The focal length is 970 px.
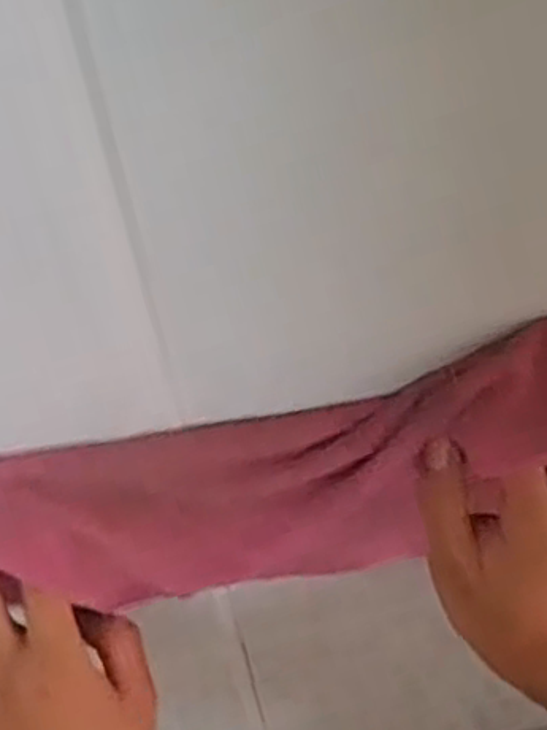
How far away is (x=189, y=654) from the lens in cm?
130.4

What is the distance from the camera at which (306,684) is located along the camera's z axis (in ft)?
4.29

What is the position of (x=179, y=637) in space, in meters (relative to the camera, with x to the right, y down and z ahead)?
(-0.125, 0.367, 1.305)

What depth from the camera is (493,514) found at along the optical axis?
0.34 m

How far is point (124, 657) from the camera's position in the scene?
36.8 cm

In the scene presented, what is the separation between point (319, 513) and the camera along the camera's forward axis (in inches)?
15.22

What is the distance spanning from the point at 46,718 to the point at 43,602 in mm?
40

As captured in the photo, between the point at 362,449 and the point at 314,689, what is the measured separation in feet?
3.39

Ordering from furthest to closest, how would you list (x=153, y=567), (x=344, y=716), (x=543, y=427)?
(x=344, y=716) → (x=153, y=567) → (x=543, y=427)

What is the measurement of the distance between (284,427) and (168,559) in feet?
0.24

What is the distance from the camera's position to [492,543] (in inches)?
13.54

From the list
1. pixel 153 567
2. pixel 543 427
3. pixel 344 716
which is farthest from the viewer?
pixel 344 716

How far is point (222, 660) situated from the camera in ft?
4.31

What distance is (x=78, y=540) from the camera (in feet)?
1.13

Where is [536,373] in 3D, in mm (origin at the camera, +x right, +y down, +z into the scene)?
(88, 3, 318)

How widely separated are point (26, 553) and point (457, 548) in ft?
0.50

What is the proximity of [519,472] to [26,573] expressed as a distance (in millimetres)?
175

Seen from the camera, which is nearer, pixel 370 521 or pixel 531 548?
pixel 531 548

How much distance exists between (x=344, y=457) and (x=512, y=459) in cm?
6.3

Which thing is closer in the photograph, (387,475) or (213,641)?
(387,475)

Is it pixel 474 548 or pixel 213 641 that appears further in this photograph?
pixel 213 641

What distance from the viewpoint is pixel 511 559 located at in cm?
34.4

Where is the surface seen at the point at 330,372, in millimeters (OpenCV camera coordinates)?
(81, 11, 1359)
